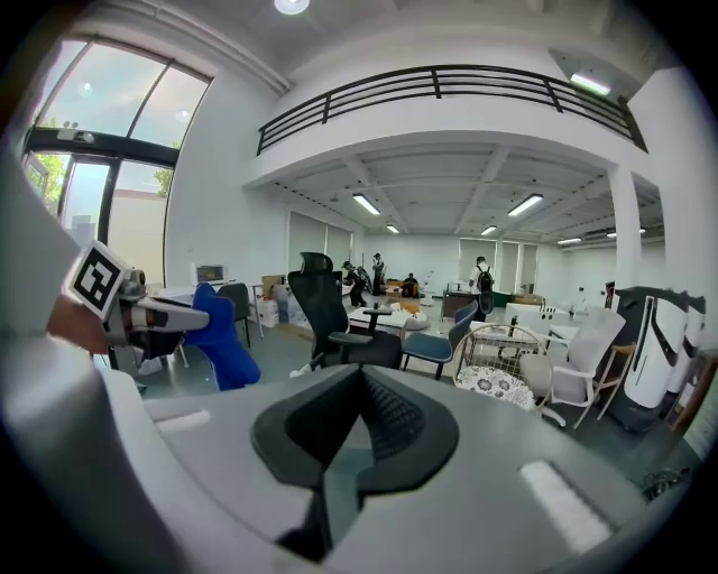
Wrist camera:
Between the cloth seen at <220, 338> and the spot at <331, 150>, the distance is 2.17 m.
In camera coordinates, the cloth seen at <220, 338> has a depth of 0.20 m.
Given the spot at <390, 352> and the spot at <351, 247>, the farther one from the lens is the spot at <351, 247>.
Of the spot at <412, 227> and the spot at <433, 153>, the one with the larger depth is the spot at <412, 227>.
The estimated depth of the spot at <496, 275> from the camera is 4.56 m.
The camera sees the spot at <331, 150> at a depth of 1.64 m.
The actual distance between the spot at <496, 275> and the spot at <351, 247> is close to 5.03 m.
